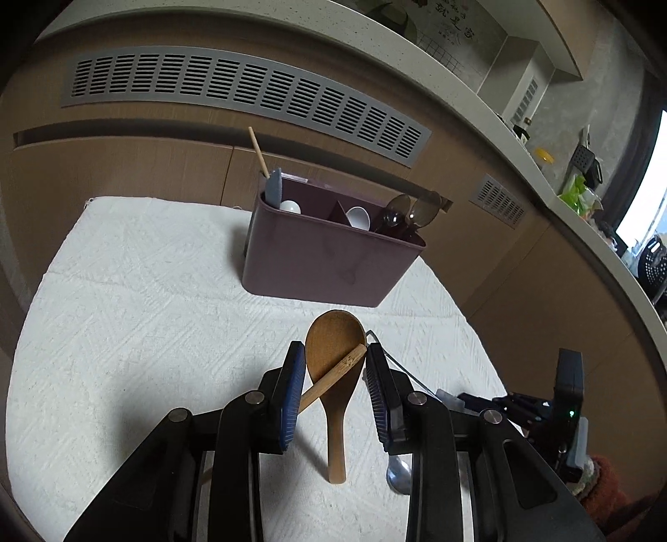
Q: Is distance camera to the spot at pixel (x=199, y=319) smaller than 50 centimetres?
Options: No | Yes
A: Yes
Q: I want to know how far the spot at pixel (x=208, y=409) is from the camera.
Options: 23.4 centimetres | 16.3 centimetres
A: 16.3 centimetres
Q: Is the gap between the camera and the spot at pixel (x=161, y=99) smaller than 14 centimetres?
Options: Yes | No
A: No
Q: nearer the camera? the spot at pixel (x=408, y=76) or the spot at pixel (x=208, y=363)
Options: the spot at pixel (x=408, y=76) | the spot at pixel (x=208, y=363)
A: the spot at pixel (x=208, y=363)
